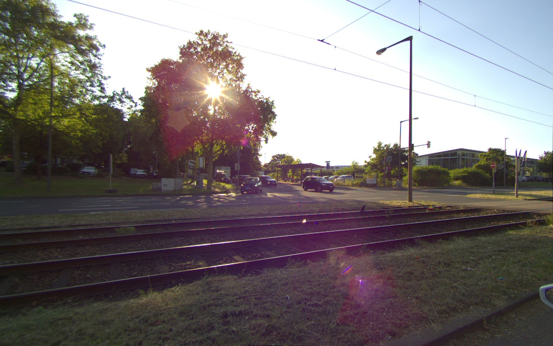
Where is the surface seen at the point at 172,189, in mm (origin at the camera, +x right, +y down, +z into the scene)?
(-10079, 1301, 26859)

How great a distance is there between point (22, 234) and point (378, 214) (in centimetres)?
1114

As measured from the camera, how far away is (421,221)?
9.64 m

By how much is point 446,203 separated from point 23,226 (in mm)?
18797

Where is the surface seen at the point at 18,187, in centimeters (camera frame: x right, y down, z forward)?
(-2041, 96, 2225)

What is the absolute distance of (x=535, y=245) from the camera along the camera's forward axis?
584 cm

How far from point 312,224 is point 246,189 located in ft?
65.8

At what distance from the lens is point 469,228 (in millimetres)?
8314

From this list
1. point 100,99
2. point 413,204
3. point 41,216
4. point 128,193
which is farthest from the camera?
point 100,99

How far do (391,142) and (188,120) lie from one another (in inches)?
1223

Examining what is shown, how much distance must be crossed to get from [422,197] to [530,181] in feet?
239

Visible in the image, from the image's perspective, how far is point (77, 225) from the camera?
816cm

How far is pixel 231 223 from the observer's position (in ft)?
31.3

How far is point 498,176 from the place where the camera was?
209ft

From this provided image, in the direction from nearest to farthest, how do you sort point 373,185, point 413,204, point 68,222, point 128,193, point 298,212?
point 68,222, point 298,212, point 413,204, point 128,193, point 373,185

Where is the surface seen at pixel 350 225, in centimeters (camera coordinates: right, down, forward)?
(226, 152, 896)

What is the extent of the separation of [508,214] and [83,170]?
50.7 metres

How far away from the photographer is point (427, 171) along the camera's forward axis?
50218 millimetres

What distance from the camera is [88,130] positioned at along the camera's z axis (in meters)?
28.7

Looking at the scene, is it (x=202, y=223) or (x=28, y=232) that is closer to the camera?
(x=28, y=232)

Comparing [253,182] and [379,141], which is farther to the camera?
[379,141]

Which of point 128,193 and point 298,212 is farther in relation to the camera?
point 128,193

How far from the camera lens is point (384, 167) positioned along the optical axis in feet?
140
